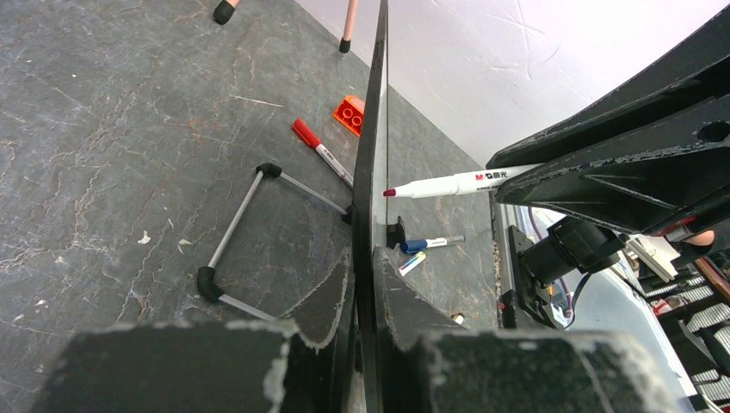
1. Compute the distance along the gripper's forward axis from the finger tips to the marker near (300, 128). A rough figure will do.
27cm forward.
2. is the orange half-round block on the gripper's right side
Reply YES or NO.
NO
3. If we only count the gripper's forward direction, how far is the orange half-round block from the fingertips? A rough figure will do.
35cm from the fingertips.
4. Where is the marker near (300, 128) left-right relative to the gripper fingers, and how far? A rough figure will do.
Probably 8cm to the left.
